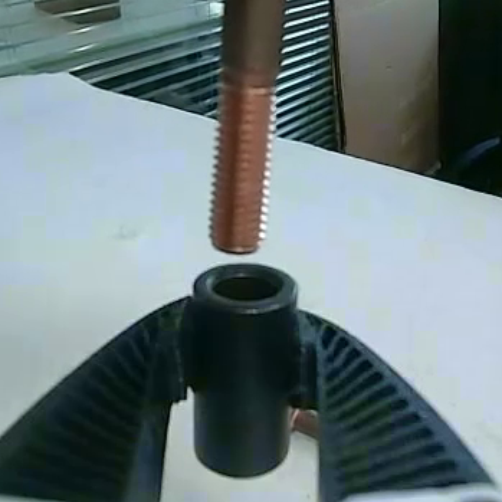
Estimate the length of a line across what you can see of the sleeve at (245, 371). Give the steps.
Physical span ≈ 2.2 cm
Edge pixels: (184, 371), (299, 371)
Span in pixels = 299 - 184 = 115 px
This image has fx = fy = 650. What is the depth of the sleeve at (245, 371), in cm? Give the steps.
Depth = focal length * physical span / span in pixels = 650 * 2.2 / 115 = 12.4 cm
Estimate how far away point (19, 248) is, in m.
0.43
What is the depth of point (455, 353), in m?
0.32
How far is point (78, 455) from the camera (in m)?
0.09
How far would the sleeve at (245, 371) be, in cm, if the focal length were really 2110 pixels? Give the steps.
Depth = focal length * physical span / span in pixels = 2110 * 2.2 / 115 = 40.4 cm
